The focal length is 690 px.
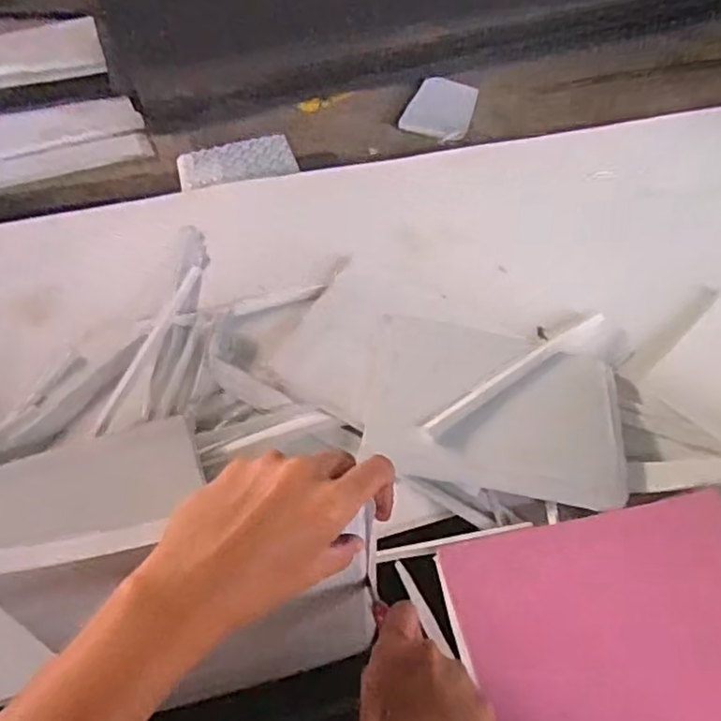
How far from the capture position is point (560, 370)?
2.264 ft

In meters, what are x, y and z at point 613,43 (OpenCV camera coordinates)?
(0.434, -0.543, 1.181)

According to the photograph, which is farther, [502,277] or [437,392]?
[502,277]

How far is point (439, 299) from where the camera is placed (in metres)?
0.767

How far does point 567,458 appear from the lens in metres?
0.634

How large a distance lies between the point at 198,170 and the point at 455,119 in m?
0.417

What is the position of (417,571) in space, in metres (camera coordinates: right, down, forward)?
(0.048, 0.180, 0.589)

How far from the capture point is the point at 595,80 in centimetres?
119.7

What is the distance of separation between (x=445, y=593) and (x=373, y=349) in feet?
0.803

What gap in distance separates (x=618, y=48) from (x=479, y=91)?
0.880ft

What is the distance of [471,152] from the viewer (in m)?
0.916

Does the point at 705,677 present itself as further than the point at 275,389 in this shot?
No

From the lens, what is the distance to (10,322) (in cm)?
75.3

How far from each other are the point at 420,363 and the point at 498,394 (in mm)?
83

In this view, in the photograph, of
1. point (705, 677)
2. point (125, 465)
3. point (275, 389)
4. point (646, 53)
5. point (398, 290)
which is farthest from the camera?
point (646, 53)

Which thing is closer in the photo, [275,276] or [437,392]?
[437,392]

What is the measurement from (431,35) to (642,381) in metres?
0.669

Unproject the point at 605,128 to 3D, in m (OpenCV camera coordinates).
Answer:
(0.345, -0.326, 0.971)

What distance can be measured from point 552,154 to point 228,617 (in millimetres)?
806

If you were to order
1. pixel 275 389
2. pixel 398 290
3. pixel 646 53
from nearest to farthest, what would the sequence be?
pixel 275 389 → pixel 398 290 → pixel 646 53

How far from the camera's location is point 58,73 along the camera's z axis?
1175mm

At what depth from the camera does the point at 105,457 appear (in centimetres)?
63.0

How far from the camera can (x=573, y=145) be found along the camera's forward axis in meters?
0.939
